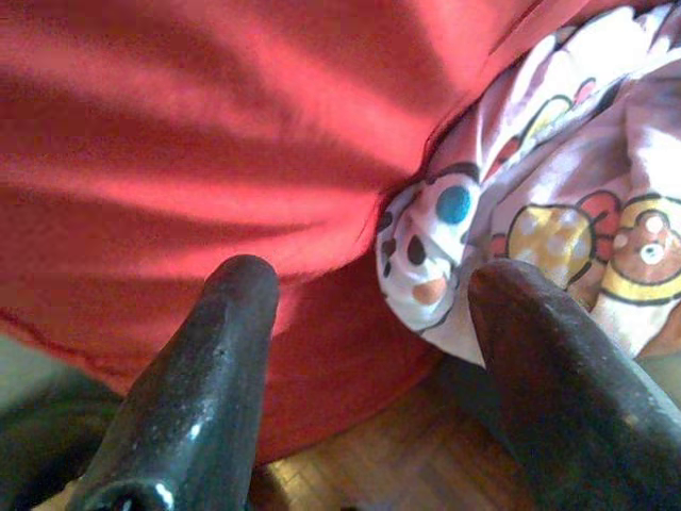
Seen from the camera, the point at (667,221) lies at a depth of 0.270 m.
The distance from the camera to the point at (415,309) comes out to 0.337 m.
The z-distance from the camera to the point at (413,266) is 0.321 m.
